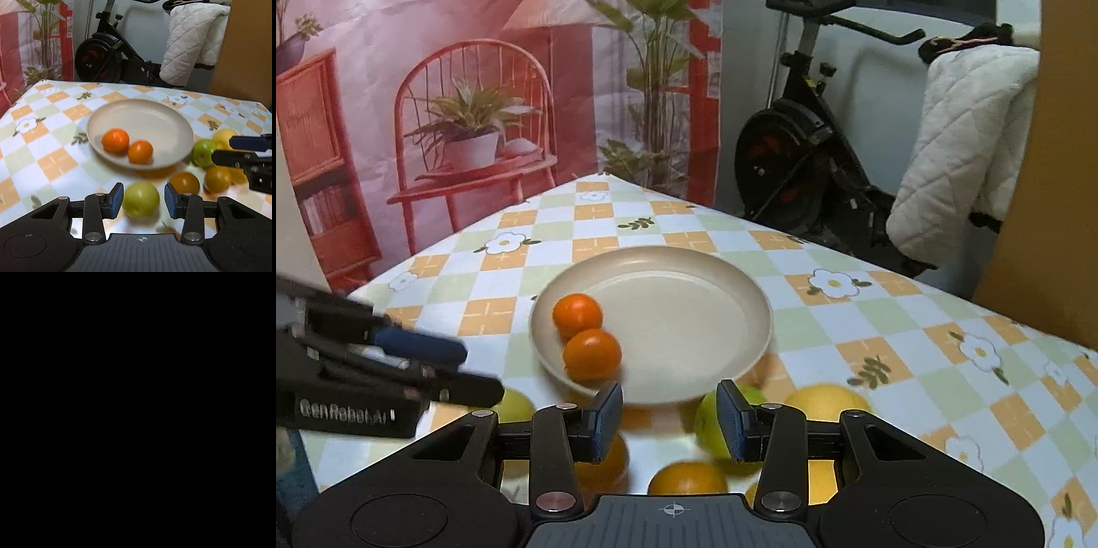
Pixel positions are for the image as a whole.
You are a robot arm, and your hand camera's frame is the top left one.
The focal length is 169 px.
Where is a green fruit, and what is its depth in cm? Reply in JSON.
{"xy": [141, 202], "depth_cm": 18.0}
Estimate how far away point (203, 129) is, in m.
0.367
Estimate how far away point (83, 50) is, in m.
1.120
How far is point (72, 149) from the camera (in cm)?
27.4
